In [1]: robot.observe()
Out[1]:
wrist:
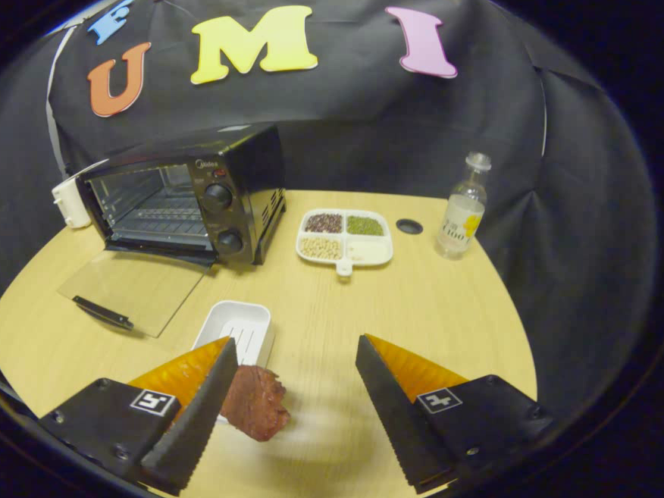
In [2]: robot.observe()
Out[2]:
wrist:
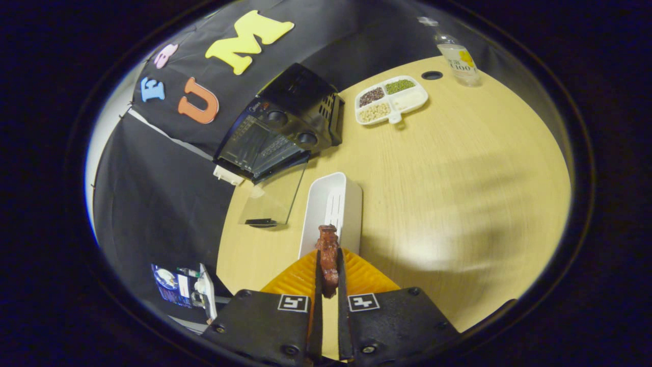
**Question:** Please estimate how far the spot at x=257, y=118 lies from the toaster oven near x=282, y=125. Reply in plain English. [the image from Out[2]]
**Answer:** It comes to 4.8 cm.

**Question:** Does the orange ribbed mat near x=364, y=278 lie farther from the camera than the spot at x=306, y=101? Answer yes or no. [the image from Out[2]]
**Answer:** no

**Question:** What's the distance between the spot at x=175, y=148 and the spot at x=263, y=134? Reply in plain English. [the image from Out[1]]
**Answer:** It comes to 14.1 cm.

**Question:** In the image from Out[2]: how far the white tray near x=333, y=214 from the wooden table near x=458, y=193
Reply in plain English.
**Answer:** Approximately 18.8 cm.

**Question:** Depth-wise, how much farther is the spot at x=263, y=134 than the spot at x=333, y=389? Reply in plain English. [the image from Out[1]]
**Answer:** I'd say 12.1 cm.

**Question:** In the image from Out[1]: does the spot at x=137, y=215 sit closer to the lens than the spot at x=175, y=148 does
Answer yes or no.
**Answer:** no

